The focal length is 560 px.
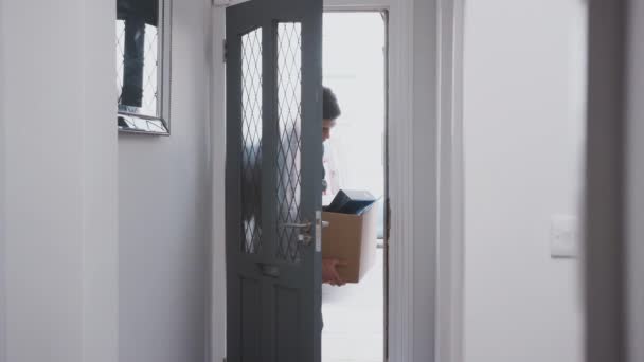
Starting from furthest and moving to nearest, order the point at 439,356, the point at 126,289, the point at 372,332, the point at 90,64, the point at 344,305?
the point at 344,305, the point at 372,332, the point at 439,356, the point at 126,289, the point at 90,64

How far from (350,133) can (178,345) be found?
15.5 ft

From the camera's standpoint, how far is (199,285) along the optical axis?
2607 millimetres

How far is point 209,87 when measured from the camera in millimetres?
2629

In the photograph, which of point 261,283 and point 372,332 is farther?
point 372,332

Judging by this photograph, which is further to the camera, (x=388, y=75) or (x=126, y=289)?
(x=388, y=75)

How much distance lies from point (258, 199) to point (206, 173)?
1.06 feet

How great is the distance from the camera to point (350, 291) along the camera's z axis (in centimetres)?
505

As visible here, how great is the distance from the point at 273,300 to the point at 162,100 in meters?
1.00

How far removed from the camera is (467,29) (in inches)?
54.0

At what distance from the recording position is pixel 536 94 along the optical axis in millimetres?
1355

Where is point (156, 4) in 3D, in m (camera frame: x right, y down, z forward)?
(-0.58, -0.61, 1.95)

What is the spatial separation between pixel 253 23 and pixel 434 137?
0.95 m

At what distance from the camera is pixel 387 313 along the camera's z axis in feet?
8.71

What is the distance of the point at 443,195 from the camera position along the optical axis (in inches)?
85.5

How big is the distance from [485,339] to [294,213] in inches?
45.4

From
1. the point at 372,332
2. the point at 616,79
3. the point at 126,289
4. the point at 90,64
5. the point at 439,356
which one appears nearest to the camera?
the point at 616,79

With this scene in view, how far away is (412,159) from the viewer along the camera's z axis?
2.54 meters

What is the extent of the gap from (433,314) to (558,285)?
125 centimetres

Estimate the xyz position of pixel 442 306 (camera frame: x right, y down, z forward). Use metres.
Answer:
(0.46, 0.48, 2.13)

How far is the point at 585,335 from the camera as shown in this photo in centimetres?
27

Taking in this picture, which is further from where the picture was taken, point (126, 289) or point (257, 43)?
point (257, 43)

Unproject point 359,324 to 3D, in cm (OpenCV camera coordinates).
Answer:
(27, 104, 406)
